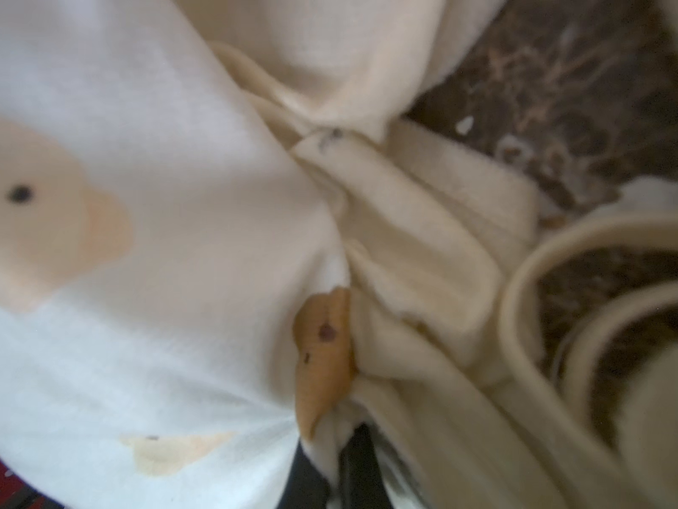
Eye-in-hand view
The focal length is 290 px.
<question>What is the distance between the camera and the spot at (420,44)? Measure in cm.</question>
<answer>roughly 5.8 cm</answer>
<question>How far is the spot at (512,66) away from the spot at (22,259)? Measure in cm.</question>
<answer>roughly 11.1 cm</answer>
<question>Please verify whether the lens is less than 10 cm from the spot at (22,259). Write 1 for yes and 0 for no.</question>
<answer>1</answer>
